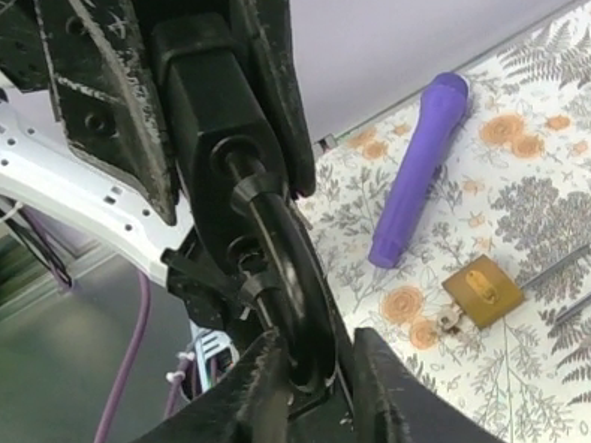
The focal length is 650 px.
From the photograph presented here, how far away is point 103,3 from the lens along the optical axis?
17.7cm

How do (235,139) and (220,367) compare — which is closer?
(235,139)

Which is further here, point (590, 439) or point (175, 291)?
point (175, 291)

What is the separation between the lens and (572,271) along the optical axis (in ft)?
1.68

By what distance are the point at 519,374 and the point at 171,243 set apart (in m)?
0.29

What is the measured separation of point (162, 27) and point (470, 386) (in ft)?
1.30

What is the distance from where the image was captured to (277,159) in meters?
0.16

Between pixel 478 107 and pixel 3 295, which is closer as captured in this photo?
pixel 478 107

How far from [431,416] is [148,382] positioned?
1.984 ft

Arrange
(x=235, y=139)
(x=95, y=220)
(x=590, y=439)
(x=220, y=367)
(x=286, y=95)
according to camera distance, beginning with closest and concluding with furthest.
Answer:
(x=235, y=139) → (x=286, y=95) → (x=590, y=439) → (x=95, y=220) → (x=220, y=367)

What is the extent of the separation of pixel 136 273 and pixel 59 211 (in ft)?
0.94

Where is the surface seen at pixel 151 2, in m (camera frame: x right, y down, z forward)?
(-0.046, -0.071, 0.215)

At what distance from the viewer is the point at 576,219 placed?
0.54 metres

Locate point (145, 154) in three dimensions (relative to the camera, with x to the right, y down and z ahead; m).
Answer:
(-0.038, -0.017, 0.167)

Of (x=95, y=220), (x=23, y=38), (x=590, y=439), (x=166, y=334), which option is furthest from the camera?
(x=166, y=334)

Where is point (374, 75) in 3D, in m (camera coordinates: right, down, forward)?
(0.102, -0.186, 0.838)

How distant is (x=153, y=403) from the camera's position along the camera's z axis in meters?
0.63

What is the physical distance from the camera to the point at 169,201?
163mm

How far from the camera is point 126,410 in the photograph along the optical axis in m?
0.64

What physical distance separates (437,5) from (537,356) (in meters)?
0.49

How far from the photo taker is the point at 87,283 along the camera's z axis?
2.701ft

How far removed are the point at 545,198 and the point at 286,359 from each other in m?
0.50

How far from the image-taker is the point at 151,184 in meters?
0.17
